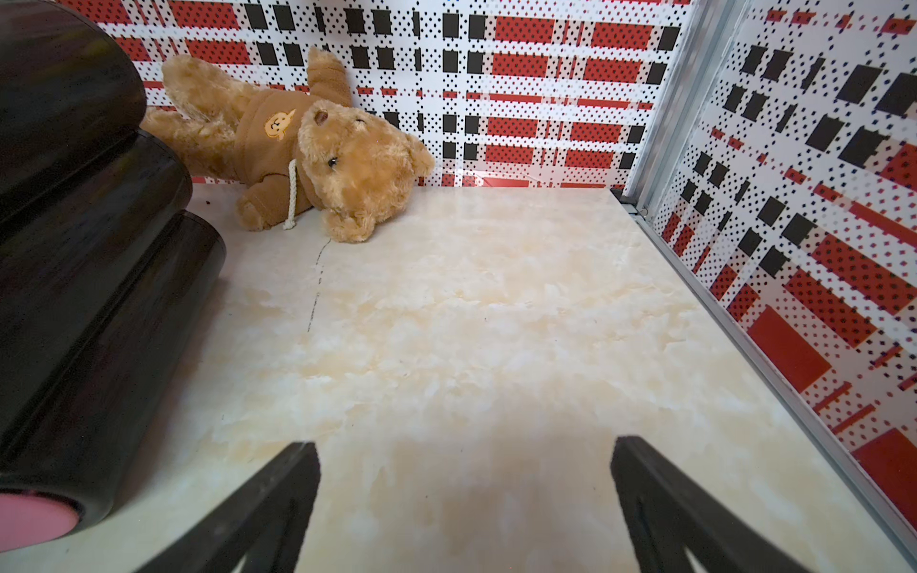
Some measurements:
Operator: For the gripper to line up with the teddy bear at (298, 144), what vertical move in the tool frame is needed?
Robot: Up by 2.3 inches.
Operator: Tool tip moves 20 inches along its heading. Still short of the teddy bear at (298, 144) afterwards?
Robot: No.
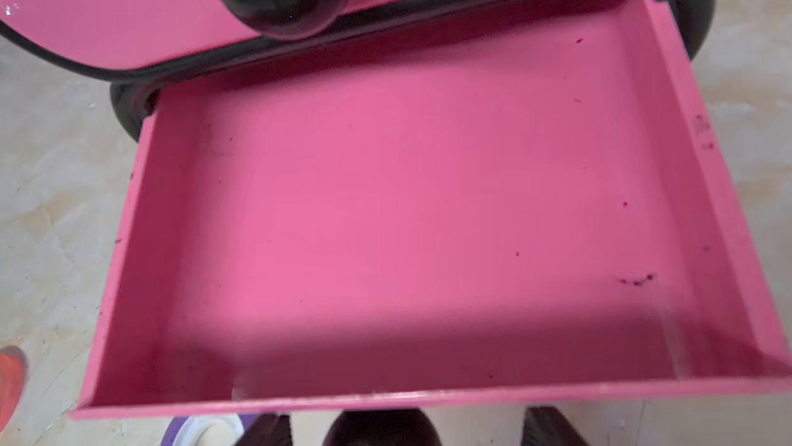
Operator: For the gripper to line up with the open drawer at (709, 198), what vertical move in the tool frame is needed?
Robot: Up by 1.8 inches.
